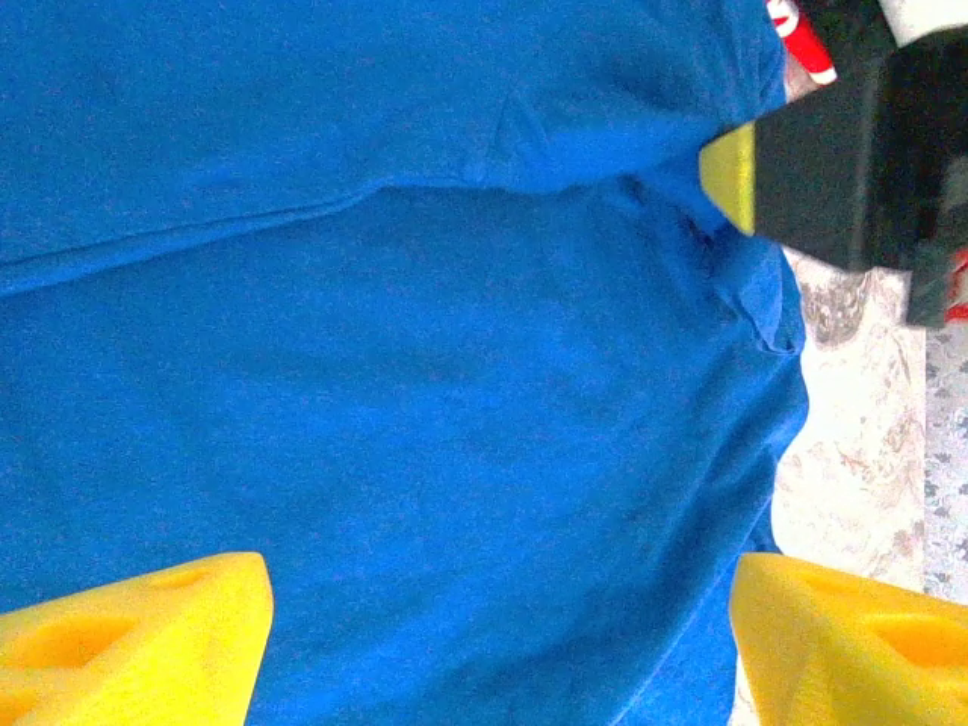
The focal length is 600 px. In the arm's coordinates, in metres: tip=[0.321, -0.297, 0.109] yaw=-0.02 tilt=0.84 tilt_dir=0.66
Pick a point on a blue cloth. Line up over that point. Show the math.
Blue cloth: at (425, 380)
Where the gripper would land: (294, 507)
Error right in the picture ≈ 0.040 m
Error up in the picture ≈ 0.034 m
Picture right, in the arm's axes = (cos(yaw), sin(yaw)) = (cos(-0.02), sin(-0.02)) = (1.000, -0.020)
Picture up, in the arm's axes = (-sin(yaw), cos(yaw)) = (0.020, 1.000)
Move = error right · picture right + error up · picture up = 0.040 · (1.000, -0.020) + 0.034 · (0.020, 1.000) = (0.041, 0.033) m
Goal = tip + move = (0.321, -0.297) + (0.041, 0.033) = (0.362, -0.264) m
Distance to move = √(0.041² + 0.033²) = 0.053 m
Lined up before the move (within 0.02 m)? 0.053 ≥ 0.02, so no
